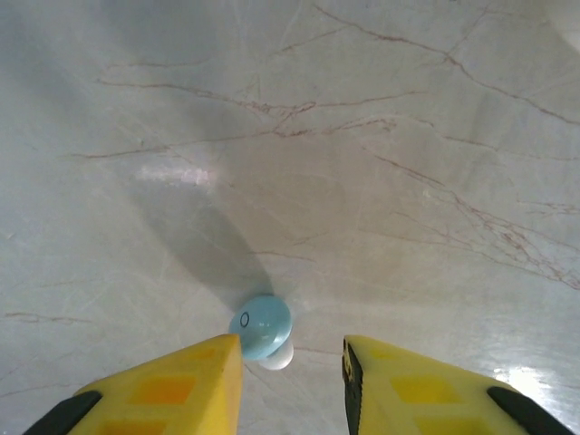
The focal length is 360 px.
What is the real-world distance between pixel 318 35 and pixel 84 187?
7.1 centimetres

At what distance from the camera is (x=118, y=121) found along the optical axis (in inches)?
3.33

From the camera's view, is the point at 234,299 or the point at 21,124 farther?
the point at 234,299

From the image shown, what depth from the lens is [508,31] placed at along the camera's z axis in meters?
0.067

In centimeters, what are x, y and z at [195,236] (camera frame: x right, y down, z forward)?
(-2.5, 0.5, 10.0)

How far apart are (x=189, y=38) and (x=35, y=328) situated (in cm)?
11.9

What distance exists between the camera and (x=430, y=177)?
8.3 centimetres

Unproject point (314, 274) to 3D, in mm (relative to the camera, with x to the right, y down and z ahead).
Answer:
(8, 16, 102)

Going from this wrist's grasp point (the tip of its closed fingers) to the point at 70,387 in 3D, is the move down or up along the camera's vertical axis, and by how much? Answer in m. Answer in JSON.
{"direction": "down", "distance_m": 0.034}

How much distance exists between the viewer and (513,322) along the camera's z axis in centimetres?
10.3

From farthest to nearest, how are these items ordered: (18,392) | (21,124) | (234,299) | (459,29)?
(18,392), (234,299), (21,124), (459,29)

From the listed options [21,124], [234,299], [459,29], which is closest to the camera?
[459,29]

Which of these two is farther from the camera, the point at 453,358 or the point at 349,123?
the point at 453,358

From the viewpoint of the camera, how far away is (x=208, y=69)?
0.250ft

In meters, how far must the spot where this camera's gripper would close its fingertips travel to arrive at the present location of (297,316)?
0.019

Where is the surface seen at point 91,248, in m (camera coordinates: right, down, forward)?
(-0.058, 0.009, 0.106)

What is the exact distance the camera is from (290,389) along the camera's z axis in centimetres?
13.0

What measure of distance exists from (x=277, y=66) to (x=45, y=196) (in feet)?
0.242

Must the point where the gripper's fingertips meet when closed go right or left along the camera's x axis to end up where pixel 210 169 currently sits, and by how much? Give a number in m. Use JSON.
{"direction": "left", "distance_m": 0.020}

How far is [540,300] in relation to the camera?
0.097m

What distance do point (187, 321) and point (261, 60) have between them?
85 millimetres

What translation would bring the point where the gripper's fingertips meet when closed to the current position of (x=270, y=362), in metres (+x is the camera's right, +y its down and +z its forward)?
(-0.006, 0.009, 0.017)

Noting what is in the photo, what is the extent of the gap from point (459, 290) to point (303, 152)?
0.059 m

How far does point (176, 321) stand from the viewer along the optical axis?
118 mm

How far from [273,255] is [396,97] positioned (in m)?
0.051

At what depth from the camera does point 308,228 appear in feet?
0.309
